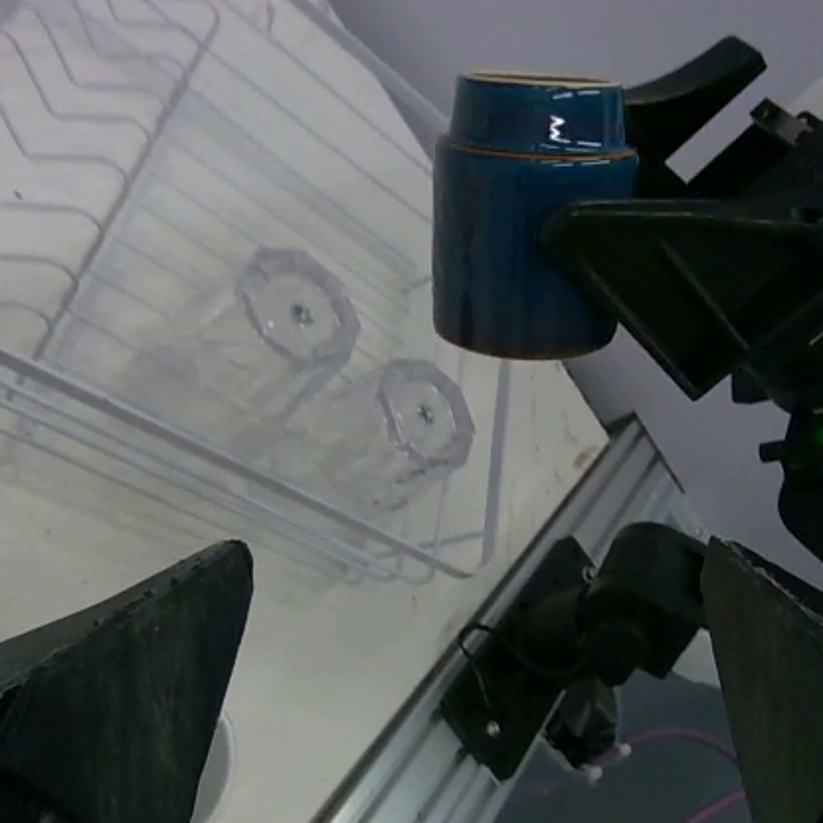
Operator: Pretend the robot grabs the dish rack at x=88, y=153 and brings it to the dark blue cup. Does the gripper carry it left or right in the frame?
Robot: right
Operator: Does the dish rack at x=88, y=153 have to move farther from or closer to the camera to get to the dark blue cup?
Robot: closer
